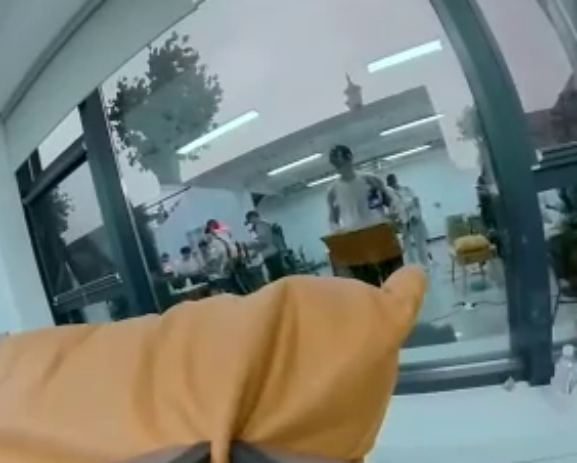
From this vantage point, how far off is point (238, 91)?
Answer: ~4.2 feet.
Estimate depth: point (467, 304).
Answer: ~3.7 feet.
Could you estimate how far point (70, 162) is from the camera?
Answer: ~4.7 feet.
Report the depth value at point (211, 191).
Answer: ~4.6 feet.
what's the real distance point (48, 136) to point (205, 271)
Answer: ~3.9 feet.
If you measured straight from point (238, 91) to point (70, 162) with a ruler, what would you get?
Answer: ~3.2 feet.
